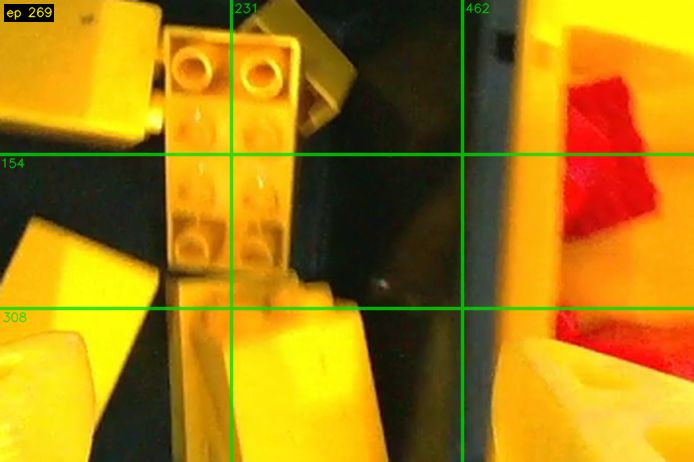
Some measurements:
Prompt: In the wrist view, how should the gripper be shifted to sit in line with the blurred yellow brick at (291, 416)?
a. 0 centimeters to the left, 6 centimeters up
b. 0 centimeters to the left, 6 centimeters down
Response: b

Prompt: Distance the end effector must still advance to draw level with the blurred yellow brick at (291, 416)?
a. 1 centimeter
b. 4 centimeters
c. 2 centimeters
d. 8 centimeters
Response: b

